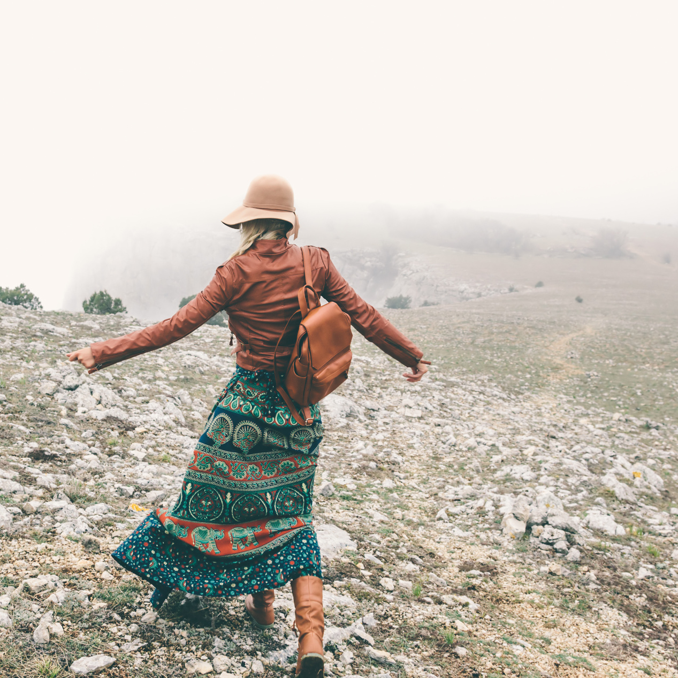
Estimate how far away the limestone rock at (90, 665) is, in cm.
232.8
